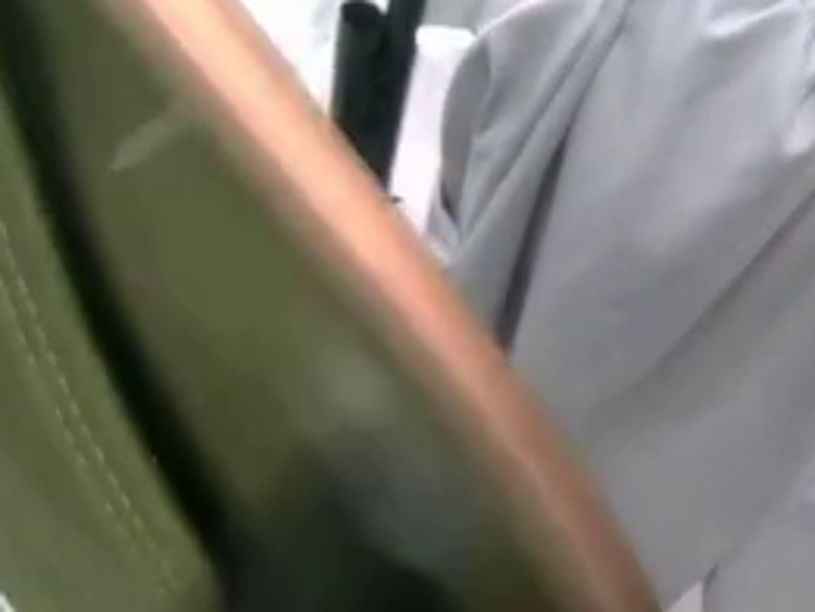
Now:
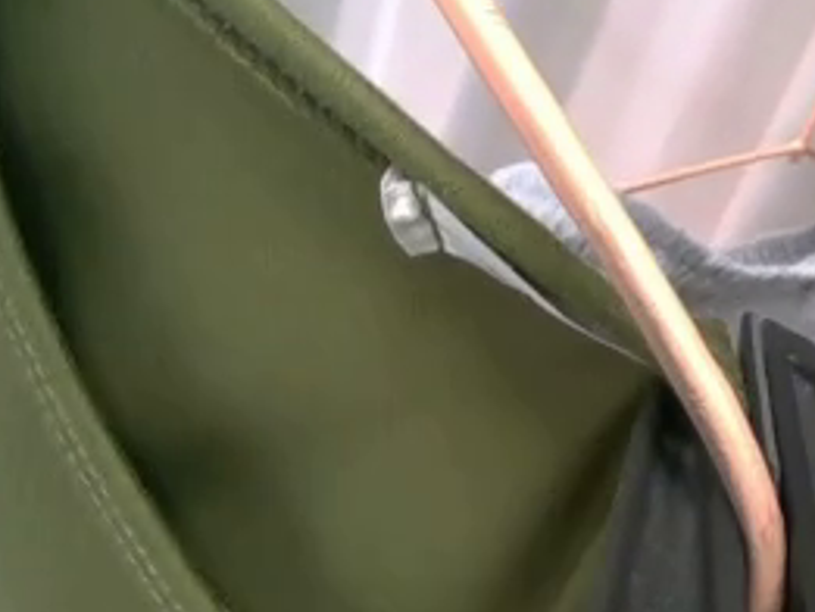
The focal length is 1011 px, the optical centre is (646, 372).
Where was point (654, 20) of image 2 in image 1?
out of view
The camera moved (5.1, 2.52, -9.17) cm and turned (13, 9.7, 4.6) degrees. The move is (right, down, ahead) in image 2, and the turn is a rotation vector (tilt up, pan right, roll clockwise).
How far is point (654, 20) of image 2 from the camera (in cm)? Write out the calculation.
Match in image 1: out of view, so can't triangulate
Depth ≈ 123.6 cm
